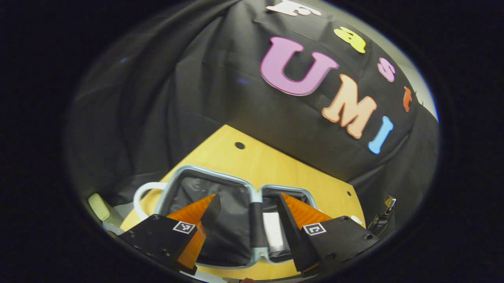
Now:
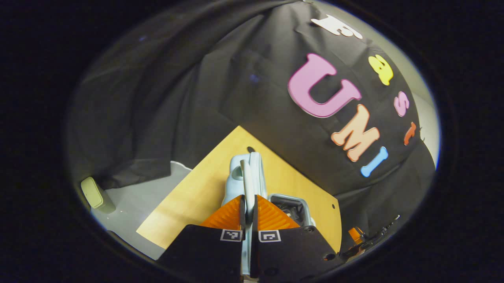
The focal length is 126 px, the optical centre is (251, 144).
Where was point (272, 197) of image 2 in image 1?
[264, 189]
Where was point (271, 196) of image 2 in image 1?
[262, 188]
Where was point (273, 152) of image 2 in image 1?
[267, 145]
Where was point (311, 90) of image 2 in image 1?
[285, 70]
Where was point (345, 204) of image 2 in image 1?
[363, 189]
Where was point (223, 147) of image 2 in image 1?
[208, 145]
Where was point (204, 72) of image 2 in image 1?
[180, 80]
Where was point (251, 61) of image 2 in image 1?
[219, 59]
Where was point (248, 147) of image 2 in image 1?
[236, 143]
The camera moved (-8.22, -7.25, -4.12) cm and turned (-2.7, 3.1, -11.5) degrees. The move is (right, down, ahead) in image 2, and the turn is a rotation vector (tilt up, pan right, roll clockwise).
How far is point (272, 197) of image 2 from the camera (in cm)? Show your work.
Same point in image 1: (264, 189)
Lens distortion: too large to triangulate
Depth ≈ 40.5 cm
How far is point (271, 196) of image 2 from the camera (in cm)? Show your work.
Same point in image 1: (262, 188)
Lens distortion: too large to triangulate
Depth ≈ 39.6 cm
